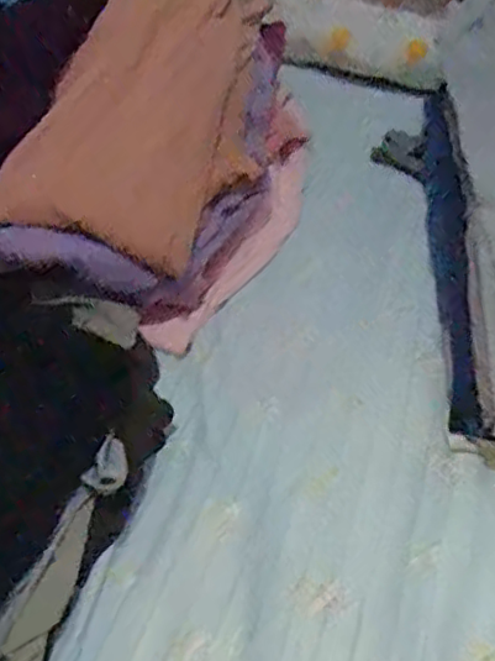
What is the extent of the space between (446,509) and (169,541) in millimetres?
200

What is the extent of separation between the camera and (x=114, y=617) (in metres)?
0.45

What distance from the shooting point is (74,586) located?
45.3 cm

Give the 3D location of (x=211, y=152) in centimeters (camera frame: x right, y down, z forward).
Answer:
(-3.2, -15.9, 65.0)

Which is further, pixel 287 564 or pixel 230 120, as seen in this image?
pixel 230 120

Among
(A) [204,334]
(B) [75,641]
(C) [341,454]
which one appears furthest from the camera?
(A) [204,334]

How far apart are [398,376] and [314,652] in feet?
0.81

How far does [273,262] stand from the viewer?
0.72m

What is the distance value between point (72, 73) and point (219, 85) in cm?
13.9

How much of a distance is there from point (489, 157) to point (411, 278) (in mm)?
127

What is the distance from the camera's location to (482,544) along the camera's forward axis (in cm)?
51.1

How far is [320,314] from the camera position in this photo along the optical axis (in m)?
0.67

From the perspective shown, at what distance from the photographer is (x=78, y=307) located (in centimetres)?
59.2

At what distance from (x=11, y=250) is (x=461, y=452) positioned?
384 mm

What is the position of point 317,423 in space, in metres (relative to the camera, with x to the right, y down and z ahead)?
(0.056, 0.074, 0.580)

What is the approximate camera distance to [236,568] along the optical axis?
1.590 ft

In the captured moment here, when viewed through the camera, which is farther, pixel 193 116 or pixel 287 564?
pixel 193 116

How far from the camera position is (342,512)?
0.53 metres

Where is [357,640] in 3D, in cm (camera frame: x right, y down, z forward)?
(6.9, 19.6, 46.1)

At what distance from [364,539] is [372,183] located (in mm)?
422

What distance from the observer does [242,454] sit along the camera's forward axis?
55.0 centimetres

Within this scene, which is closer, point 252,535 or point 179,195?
point 252,535

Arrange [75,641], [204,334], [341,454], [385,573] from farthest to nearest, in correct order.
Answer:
[204,334], [341,454], [385,573], [75,641]
